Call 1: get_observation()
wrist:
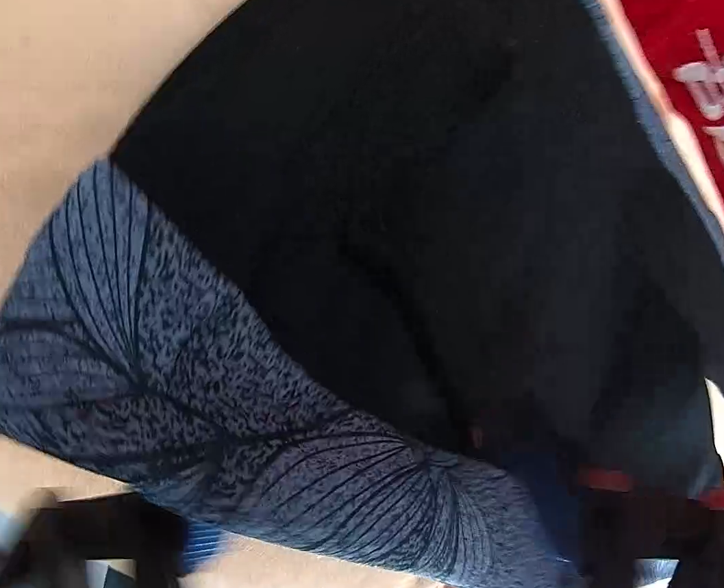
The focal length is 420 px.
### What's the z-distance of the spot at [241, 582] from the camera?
4.8 in

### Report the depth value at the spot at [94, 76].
3.1 in

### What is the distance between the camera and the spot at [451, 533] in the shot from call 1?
3.3 in

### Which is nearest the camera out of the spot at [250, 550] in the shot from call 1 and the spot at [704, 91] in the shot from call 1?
the spot at [250, 550] in the shot from call 1

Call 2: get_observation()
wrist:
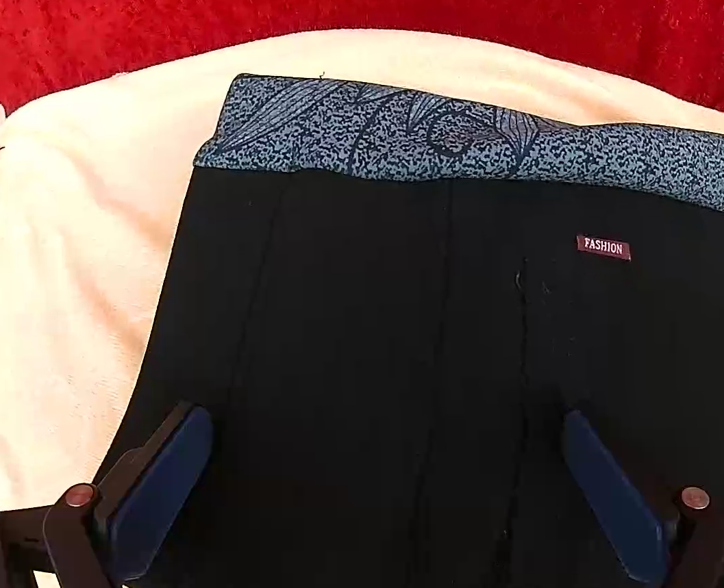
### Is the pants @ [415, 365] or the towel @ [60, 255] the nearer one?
the pants

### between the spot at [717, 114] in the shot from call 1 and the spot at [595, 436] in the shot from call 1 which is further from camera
the spot at [717, 114] in the shot from call 1

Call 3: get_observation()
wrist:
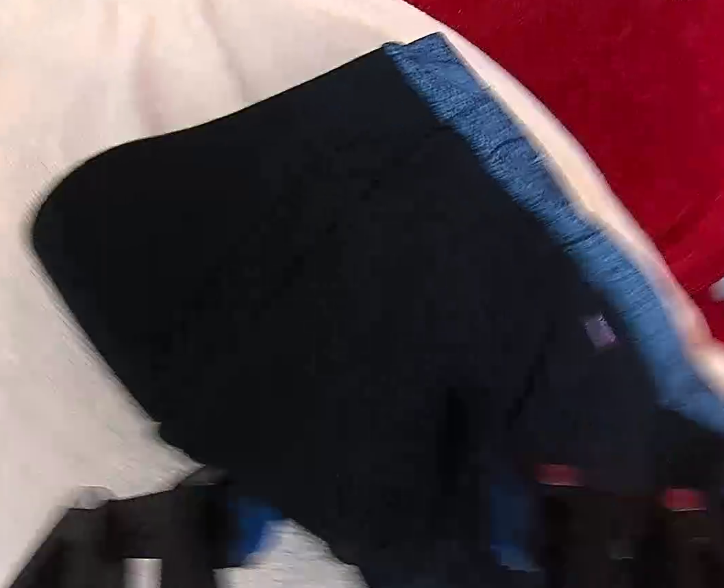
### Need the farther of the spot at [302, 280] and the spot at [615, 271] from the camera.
the spot at [615, 271]

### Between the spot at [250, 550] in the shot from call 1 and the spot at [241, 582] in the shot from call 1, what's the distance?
0.9 in

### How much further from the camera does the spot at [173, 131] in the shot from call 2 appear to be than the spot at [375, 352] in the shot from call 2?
2.8 in

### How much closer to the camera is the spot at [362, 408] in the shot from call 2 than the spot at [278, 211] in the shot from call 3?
1.1 in

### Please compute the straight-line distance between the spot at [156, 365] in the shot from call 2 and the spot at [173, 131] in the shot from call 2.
5.0 in

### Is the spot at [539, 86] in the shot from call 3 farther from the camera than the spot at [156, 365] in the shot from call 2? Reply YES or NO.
YES

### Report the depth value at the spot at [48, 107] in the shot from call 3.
4.9 in

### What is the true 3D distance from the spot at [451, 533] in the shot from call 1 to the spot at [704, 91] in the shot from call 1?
17.9 in

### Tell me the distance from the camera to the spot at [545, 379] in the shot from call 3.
6.1 in

